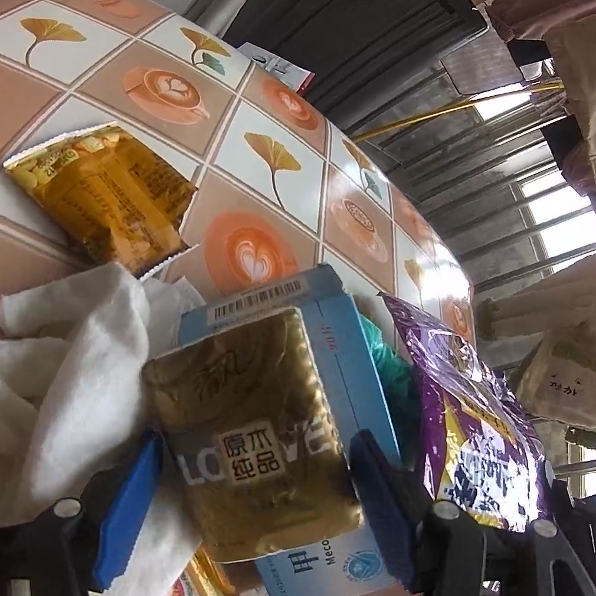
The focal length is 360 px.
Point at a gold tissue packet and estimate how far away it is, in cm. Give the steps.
Position in the image: (239, 402)
Opposite edges: (178, 464), (331, 416)
Span in the image = sqrt((331 - 178)^2 + (464 - 416)^2) = 160 px
Real span ≈ 5.0 cm
Depth = focal length * real span / span in the image = 360 * 5.0 / 160 = 11.2 cm
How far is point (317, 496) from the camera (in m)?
0.103
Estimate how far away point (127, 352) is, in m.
0.104
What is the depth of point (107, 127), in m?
0.152
